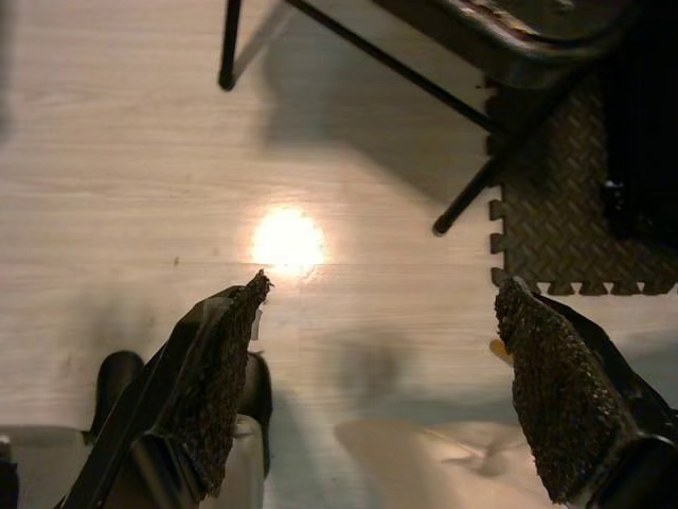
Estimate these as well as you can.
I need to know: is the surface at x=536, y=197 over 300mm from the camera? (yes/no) yes
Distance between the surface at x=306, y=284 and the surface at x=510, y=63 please around 442mm
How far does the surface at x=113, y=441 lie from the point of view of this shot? around 65mm
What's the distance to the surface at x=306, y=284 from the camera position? around 678mm
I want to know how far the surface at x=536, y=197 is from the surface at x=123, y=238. around 672mm
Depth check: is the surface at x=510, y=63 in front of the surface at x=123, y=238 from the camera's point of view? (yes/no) yes
